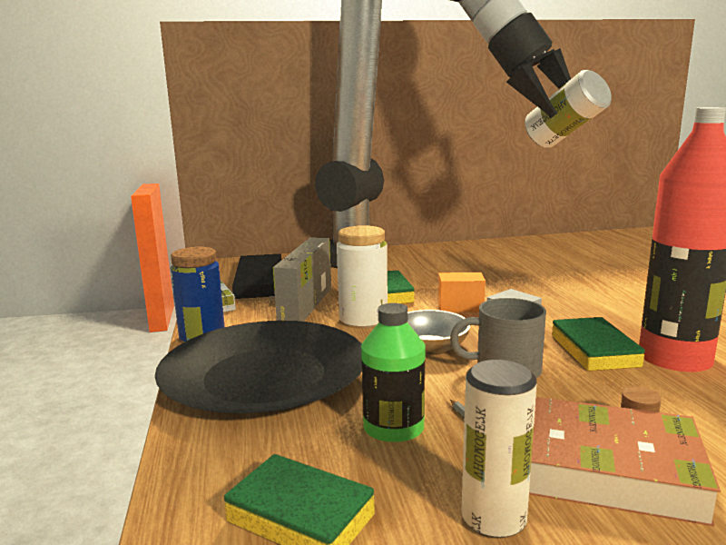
(1) How far is the bottle at [689, 252] from the can at [569, 109]?
Solution: About 308 mm.
(2) If I drew a straight line from the spot at pixel [337, 366] to the spot at pixel [316, 292], how long would it be?
Solution: About 246 mm.
(3) Tell me the distance from the viewpoint to the bottle at [689, 252].
Solution: About 705 mm.
(4) What depth would a depth sensor at the camera report for the can at [569, 109]?
Solution: About 909 mm.
(5) Which of these is closer to the viewer: the spot at pixel [505, 54] or the spot at pixel [177, 64]?
Solution: The spot at pixel [505, 54].
(6) how far between the spot at pixel [524, 440] and the spot at pixel [177, 64]
Solution: About 1002 mm.
